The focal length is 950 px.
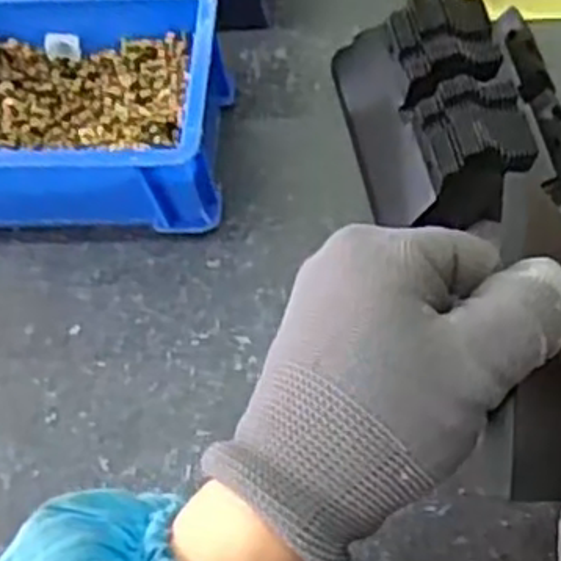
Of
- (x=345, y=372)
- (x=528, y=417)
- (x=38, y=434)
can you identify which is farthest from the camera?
(x=38, y=434)

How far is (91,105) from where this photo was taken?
1.560 feet

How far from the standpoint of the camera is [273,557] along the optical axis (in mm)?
245

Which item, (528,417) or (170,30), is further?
(170,30)

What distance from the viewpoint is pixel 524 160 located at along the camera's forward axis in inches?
16.19

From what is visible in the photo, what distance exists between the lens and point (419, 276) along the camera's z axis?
0.264 metres

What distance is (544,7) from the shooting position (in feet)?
1.644

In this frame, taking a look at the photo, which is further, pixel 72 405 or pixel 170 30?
pixel 170 30

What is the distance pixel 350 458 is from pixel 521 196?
11.3 cm

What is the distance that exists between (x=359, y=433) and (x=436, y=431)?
21 millimetres

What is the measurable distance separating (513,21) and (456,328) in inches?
10.60

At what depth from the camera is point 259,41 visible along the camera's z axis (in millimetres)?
511

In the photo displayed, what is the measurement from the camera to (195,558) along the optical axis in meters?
0.249

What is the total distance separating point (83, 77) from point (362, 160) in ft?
0.445

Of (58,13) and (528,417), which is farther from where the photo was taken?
(58,13)

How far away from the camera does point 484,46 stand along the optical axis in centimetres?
44.6

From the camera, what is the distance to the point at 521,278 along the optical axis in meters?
0.261

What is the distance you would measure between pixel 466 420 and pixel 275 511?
0.057 m

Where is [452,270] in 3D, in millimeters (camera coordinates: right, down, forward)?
(49, -3, 272)

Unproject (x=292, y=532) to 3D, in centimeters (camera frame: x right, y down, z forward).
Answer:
(0.3, 6.5, 24.1)

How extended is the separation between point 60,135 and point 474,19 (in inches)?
7.75

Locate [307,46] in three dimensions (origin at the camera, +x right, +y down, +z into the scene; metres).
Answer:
(0.016, -0.116, 0.506)

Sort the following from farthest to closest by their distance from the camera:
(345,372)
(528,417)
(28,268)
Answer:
(28,268) > (528,417) > (345,372)
